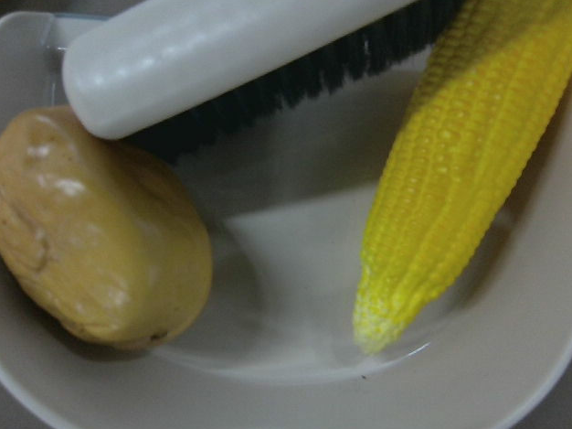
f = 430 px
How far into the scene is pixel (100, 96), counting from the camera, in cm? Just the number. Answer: 12.3
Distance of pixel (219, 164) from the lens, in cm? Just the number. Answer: 19.0
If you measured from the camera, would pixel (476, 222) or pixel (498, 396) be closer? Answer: pixel (498, 396)
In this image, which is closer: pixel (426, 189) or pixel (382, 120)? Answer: pixel (426, 189)
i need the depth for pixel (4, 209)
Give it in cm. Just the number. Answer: 13.4
